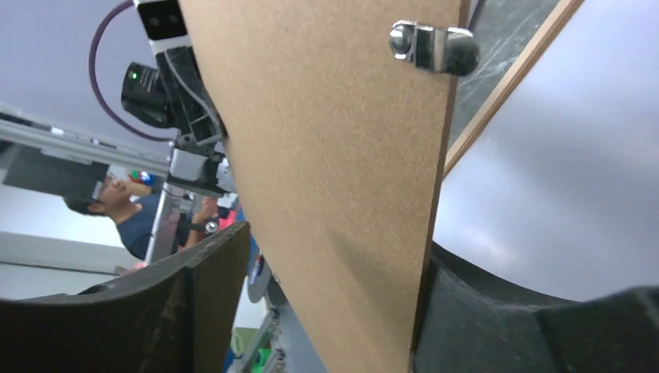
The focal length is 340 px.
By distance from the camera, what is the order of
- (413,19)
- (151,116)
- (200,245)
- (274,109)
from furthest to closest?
(151,116)
(274,109)
(200,245)
(413,19)

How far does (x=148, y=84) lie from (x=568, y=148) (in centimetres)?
48.5

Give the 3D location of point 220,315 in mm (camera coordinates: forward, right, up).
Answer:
(105, -36, -41)

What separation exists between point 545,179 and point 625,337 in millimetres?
400

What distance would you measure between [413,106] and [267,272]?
89.3cm

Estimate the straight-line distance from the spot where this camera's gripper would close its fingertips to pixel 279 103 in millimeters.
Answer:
62

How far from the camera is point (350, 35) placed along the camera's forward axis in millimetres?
92

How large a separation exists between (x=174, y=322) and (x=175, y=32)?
1.185 ft

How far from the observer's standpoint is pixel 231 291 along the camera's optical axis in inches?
4.59

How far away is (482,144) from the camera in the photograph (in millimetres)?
465

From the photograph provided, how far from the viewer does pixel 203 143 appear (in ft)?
1.145

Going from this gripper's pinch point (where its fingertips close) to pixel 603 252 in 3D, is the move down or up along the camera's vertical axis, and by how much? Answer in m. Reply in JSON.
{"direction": "down", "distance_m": 0.045}

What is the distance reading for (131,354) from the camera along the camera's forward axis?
6.2 cm

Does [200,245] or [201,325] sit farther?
[200,245]

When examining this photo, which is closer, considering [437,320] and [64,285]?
[437,320]

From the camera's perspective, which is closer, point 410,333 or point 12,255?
point 410,333

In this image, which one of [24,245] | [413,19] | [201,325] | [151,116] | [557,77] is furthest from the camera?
[24,245]

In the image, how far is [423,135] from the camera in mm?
80

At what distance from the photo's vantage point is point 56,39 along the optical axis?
0.743 m

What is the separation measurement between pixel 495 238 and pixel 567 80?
200 mm

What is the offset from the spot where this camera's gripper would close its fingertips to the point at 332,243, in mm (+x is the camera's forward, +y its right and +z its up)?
(9, 4, -9)

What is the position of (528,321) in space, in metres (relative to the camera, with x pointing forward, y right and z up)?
(0.045, 0.026, -0.018)

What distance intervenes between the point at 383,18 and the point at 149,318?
0.268ft

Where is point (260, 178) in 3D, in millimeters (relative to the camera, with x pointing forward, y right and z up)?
(253, -56, 5)

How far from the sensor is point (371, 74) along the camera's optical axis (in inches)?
3.52

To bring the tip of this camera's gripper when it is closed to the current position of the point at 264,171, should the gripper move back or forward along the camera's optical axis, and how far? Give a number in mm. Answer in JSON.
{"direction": "forward", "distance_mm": 85}

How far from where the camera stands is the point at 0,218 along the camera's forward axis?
2.959 metres
